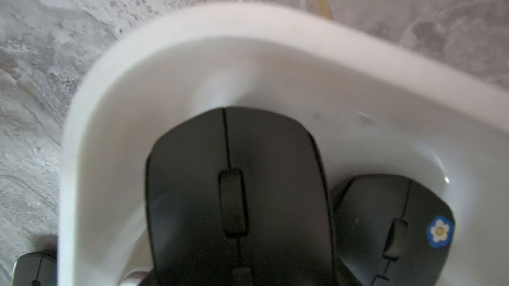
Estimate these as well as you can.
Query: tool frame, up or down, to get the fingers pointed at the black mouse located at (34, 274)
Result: Down.
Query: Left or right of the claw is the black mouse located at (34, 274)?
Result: Left.
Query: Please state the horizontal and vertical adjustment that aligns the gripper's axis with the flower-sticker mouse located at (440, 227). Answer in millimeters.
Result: 82 millimeters right, 13 millimeters up.
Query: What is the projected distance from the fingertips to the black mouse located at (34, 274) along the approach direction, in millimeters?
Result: About 38 millimeters.
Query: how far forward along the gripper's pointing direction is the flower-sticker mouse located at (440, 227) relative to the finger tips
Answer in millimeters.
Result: About 7 millimeters.
